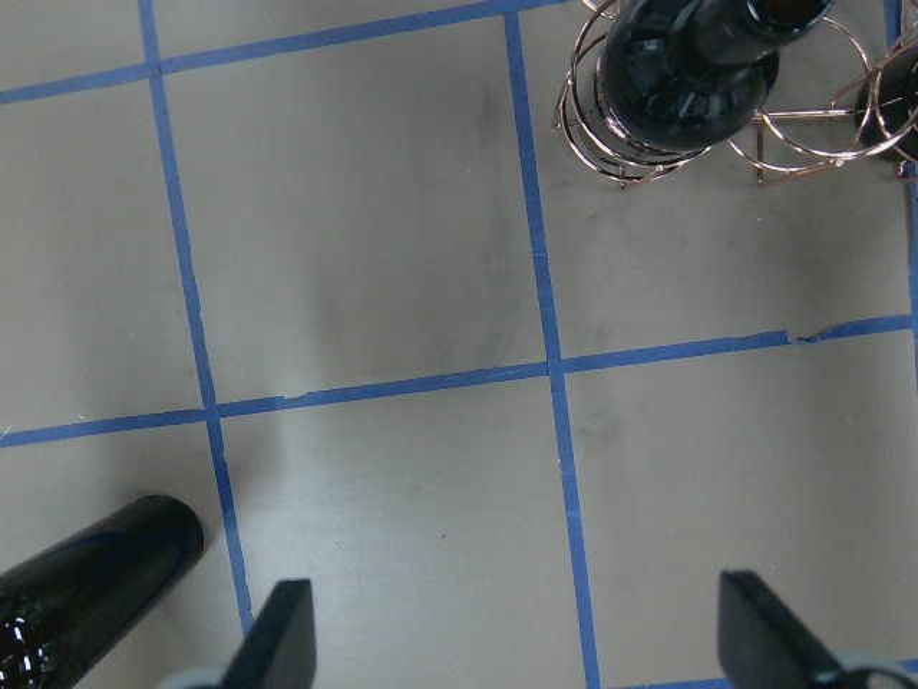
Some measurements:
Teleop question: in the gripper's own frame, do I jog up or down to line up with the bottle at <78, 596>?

down

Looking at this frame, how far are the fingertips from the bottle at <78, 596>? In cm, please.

29.9

